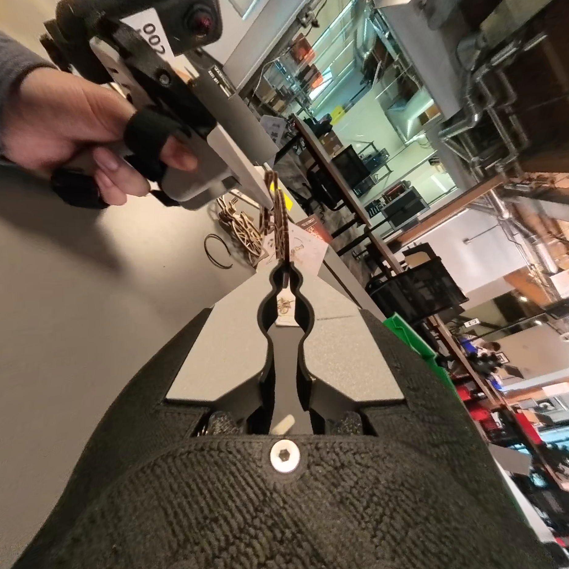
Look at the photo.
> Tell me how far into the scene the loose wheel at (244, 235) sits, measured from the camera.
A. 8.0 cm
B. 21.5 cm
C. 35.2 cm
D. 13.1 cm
C.
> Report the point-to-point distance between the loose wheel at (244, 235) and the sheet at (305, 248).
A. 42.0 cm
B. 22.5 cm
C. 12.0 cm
C.
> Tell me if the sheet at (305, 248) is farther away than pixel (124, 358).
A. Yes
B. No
A.
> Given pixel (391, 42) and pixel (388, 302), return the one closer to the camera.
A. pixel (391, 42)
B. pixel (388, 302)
B.
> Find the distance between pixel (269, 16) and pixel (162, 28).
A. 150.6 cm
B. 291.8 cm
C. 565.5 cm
C.
